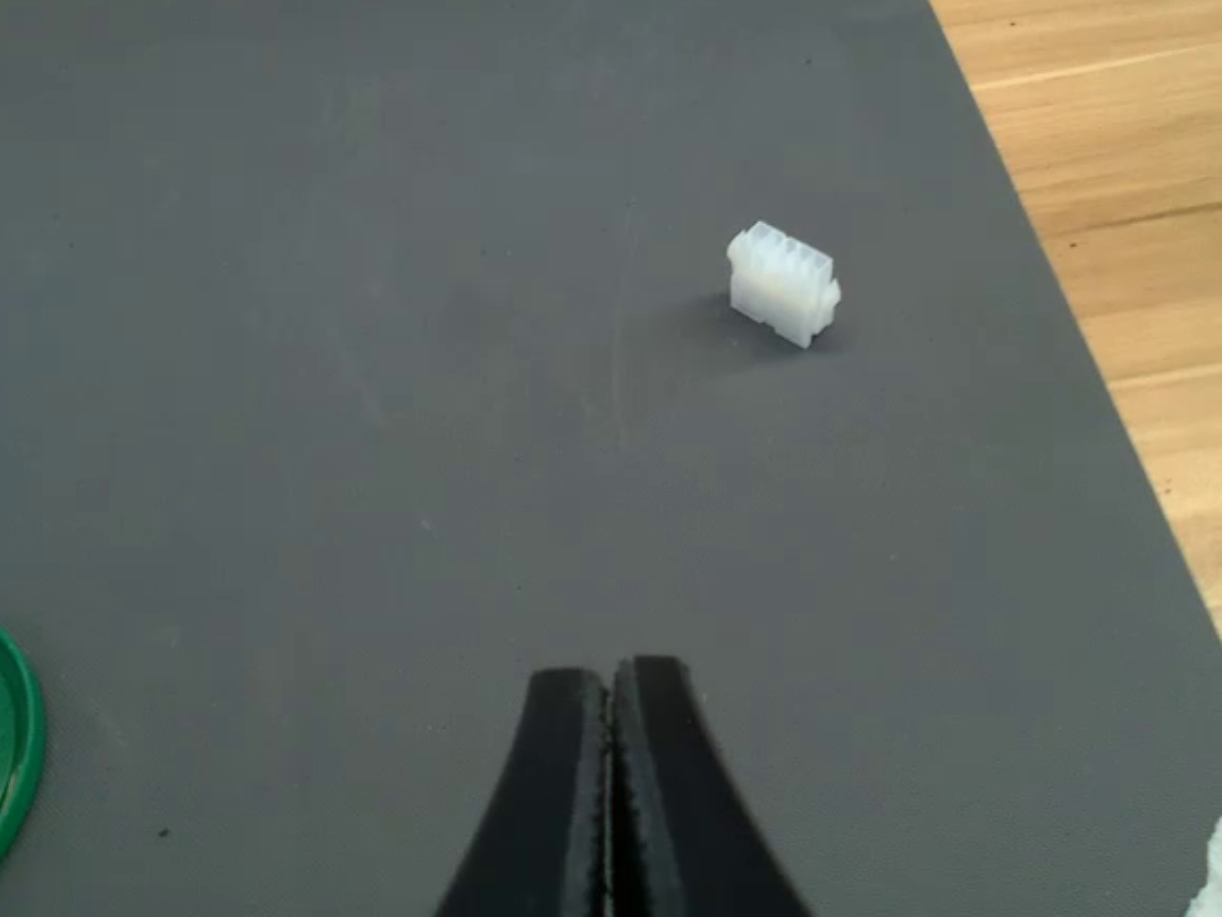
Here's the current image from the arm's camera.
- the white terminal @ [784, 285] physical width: 30 millimeters
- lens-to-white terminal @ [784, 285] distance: 316 millimeters
